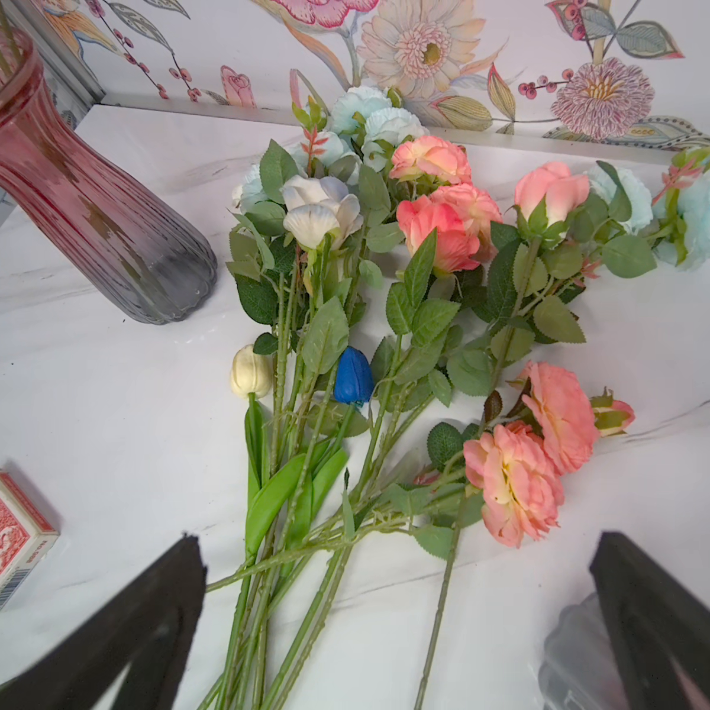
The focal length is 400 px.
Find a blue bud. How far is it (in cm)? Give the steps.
Pixel: (356, 378)
Edges: (351, 403), (360, 352)
Span in the image = √((360 − 351)² + (403 − 352)²) = 52 px
Real span ≈ 4.0 cm
Distance = focal length × real span / span in the image = 400 × 4.0 / 52 = 30.8 cm
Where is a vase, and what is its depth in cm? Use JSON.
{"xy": [151, 264], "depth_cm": 35.3}
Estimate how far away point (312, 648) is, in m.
0.279
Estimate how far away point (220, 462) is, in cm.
34.5
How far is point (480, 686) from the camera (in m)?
0.258
